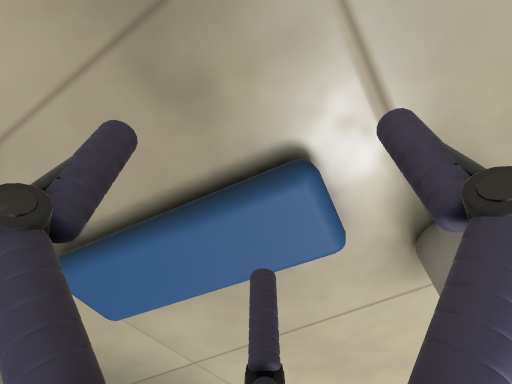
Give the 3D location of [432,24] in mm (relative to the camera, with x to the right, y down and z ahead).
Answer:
(106, -101, 184)

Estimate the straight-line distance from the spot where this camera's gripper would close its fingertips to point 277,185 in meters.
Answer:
0.095

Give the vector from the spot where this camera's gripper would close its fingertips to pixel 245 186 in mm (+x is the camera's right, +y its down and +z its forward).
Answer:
(-9, -4, 103)

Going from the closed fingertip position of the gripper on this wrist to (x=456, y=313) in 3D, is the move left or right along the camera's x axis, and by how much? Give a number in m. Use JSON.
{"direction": "right", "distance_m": 0.035}

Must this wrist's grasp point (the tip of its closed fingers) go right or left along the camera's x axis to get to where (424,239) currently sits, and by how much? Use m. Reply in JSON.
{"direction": "right", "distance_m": 0.153}

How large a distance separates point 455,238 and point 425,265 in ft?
0.125

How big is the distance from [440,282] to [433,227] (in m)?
0.049

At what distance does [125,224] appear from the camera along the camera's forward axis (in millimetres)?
281

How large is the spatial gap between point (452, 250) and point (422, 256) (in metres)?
0.034

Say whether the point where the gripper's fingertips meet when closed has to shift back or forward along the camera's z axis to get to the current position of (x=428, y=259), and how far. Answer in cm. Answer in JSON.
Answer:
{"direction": "forward", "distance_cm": 14.2}

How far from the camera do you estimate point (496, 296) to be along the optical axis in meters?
0.053

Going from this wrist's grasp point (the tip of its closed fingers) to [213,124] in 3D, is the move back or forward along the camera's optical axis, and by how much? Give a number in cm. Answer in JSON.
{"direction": "forward", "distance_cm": 9.3}

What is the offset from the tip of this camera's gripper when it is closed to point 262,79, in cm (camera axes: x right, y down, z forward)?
(0.3, -7.4, 7.3)

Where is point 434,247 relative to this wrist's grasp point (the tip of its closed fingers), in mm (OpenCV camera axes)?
(154, 49, 137)

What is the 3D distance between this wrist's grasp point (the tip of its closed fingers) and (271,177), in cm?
9.8

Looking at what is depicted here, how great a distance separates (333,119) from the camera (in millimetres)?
221

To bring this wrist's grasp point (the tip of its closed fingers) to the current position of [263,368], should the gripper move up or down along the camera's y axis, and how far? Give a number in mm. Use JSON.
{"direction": "down", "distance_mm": 74}

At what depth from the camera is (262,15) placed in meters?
0.181

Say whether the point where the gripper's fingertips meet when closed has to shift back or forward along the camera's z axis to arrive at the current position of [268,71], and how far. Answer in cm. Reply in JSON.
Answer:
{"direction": "forward", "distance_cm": 7.0}

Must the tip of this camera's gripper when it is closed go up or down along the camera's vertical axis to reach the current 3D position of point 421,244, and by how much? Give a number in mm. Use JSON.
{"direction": "down", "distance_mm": 49}
